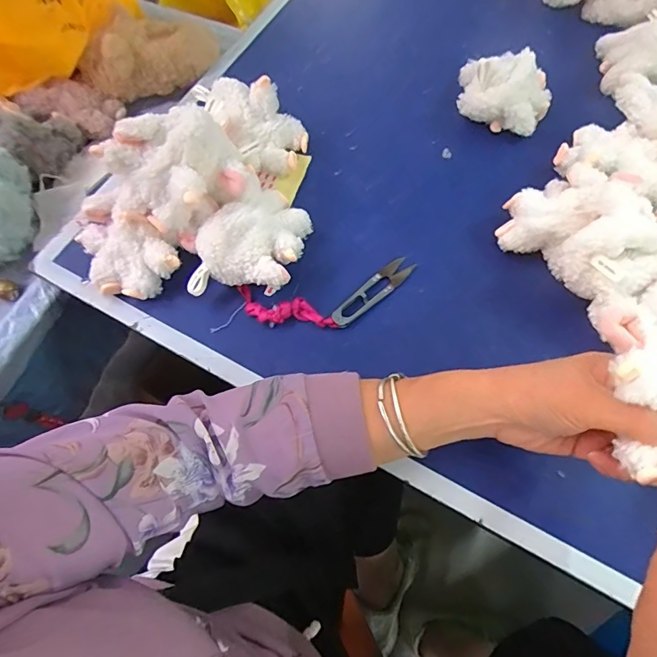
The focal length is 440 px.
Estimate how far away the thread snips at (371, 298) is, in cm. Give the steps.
Edges: (336, 326), (414, 264)
Physical size ≈ 10.0 cm
Size in the image = √((414 − 336)² + (326 − 264)²) = 100 px
Distance from the camera = focal length × physical size ÷ size in the image = 440 × 10.0 ÷ 100 = 44.0 cm
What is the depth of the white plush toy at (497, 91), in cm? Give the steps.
Edges: (456, 99), (551, 99)
Physical size ≈ 10.9 cm
Size in the image = 551 − 456 = 95 px
Distance from the camera = focal length × physical size ÷ size in the image = 440 × 10.9 ÷ 95 = 50.5 cm
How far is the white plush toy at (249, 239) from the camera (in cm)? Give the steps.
Edges: (197, 232), (312, 232)
Physical size ≈ 11.4 cm
Size in the image = 312 − 197 = 115 px
Distance from the camera = focal length × physical size ÷ size in the image = 440 × 11.4 ÷ 115 = 43.6 cm
